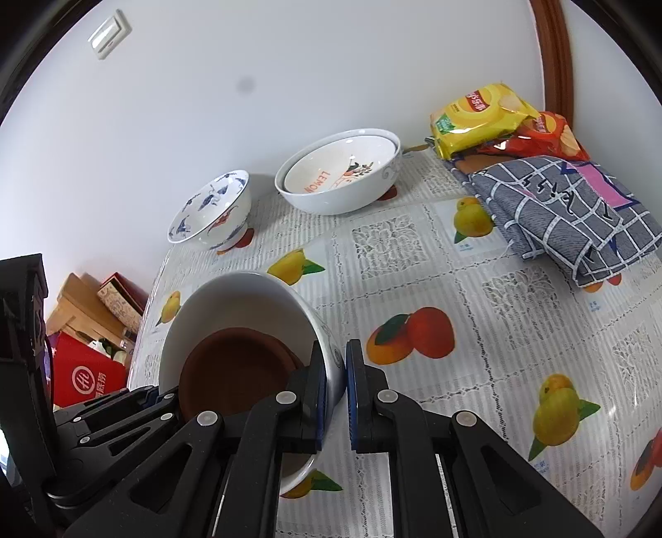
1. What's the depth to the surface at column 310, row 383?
8.6 centimeters
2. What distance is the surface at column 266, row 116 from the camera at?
37.5 centimeters
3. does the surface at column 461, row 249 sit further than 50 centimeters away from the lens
No
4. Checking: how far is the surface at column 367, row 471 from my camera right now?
16.9 centimeters
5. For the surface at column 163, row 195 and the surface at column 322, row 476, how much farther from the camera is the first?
27.6 centimeters
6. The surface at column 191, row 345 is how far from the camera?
14.6 centimeters
